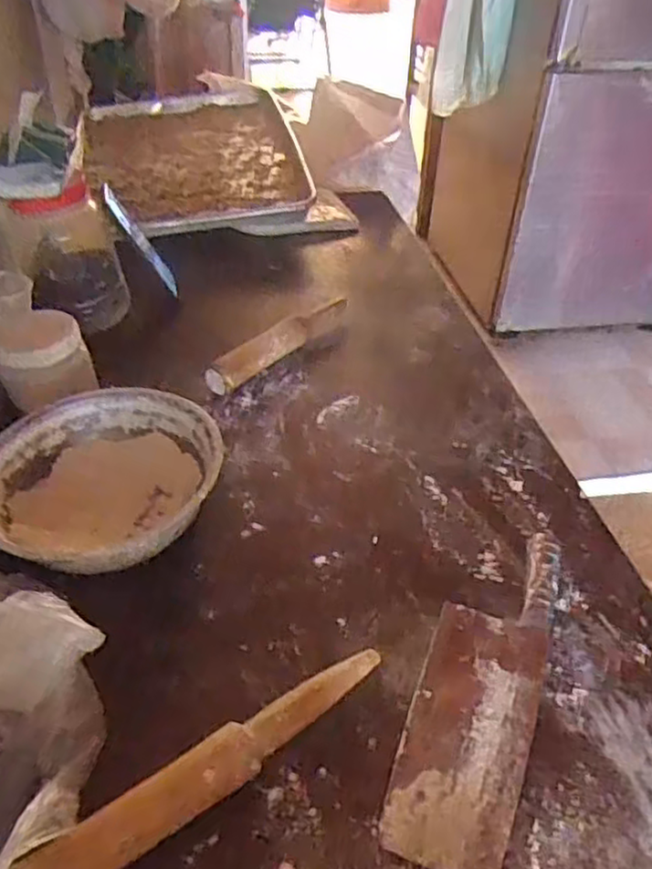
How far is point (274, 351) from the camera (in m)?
0.866
